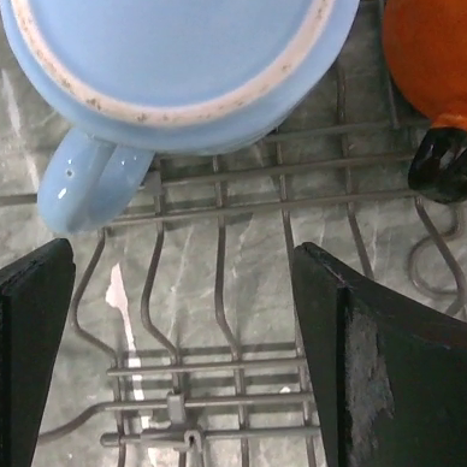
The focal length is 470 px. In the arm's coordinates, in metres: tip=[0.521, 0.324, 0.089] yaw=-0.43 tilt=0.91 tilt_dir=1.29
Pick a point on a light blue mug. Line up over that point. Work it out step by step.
Light blue mug: pixel (167, 6)
Going straight down, the gripper lands at: (222, 233)
Gap right in the picture ≈ -0.001 m
Gap up in the picture ≈ 0.068 m
Picture right, in the arm's axes = (cos(yaw), sin(yaw)) = (cos(-0.43), sin(-0.43)) = (0.909, -0.417)
Picture up, in the arm's axes = (-sin(yaw), cos(yaw)) = (0.417, 0.909)
Move = gap right × picture right + gap up × picture up = -0.001 × (0.909, -0.417) + 0.068 × (0.417, 0.909) = (0.027, 0.062) m
Goal = tip + move = (0.521, 0.324) + (0.027, 0.062) = (0.548, 0.386) m
Length of the move = √(0.027² + 0.062²) = 0.068 m
Lined up before moving (within 0.02 m)? 0.068 ≥ 0.02, so no
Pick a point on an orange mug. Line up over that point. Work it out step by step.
Orange mug: pixel (462, 17)
Going straight down, the gripper lands at: (222, 233)
Gap right in the picture ≈ 0.079 m
Gap up in the picture ≈ 0.067 m
Picture right, in the arm's axes = (cos(yaw), sin(yaw)) = (cos(-0.43), sin(-0.43)) = (0.909, -0.417)
Picture up, in the arm's axes = (-sin(yaw), cos(yaw)) = (0.417, 0.909)
Move = gap right × picture right + gap up × picture up = 0.079 × (0.909, -0.417) + 0.067 × (0.417, 0.909) = (0.100, 0.028) m
Goal = tip + move = (0.521, 0.324) + (0.100, 0.028) = (0.621, 0.352) m
Length of the move = √(0.100² + 0.028²) = 0.104 m
Lined up before moving (within 0.02 m)? 0.104 ≥ 0.02, so no
